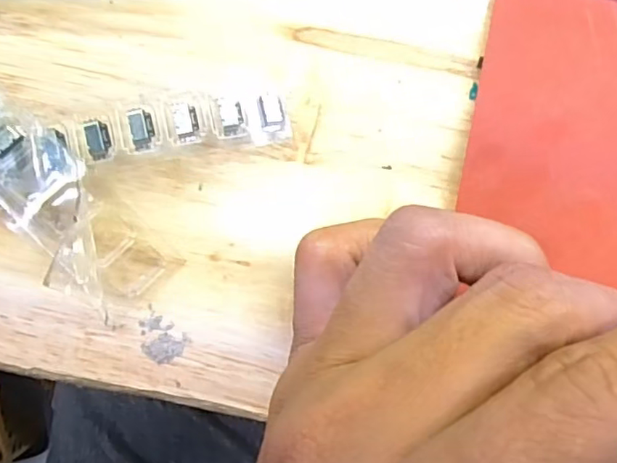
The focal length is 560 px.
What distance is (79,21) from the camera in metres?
0.168

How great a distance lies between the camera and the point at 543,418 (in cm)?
8.8

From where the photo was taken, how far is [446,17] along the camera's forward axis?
0.162 m

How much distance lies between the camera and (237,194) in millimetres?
164

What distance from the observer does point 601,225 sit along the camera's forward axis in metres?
0.149

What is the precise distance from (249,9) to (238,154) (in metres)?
0.044

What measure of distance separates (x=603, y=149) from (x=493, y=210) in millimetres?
35

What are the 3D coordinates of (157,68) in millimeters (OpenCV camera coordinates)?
(-44, -48, 168)

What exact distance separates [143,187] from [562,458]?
12.8cm

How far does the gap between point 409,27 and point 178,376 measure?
121mm

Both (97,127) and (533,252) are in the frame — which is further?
(97,127)

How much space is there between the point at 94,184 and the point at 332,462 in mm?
107

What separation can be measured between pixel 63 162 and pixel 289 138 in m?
0.060

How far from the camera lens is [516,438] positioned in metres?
0.087

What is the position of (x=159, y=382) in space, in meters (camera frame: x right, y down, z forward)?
(-0.042, 0.043, 0.164)

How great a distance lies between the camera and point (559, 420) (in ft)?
0.287

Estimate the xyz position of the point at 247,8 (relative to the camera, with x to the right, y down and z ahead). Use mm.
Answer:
(-18, -66, 166)

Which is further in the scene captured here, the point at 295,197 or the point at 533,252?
the point at 295,197

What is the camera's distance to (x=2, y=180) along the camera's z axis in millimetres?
148

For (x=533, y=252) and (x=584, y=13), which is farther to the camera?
(x=584, y=13)

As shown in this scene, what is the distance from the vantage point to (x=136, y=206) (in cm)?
16.5
